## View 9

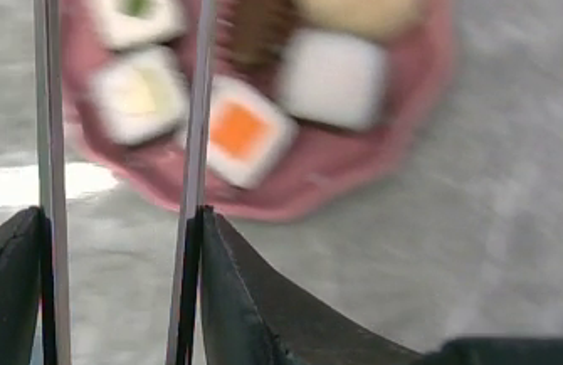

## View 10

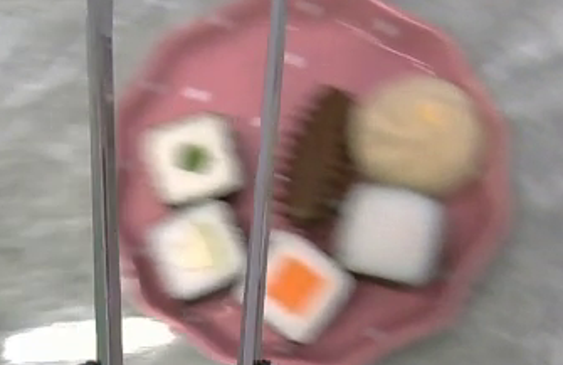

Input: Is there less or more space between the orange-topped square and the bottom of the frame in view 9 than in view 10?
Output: more
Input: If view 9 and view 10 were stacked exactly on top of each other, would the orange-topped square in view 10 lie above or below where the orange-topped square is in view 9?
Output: below
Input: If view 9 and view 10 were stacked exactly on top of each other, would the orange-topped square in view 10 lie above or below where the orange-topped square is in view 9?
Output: below
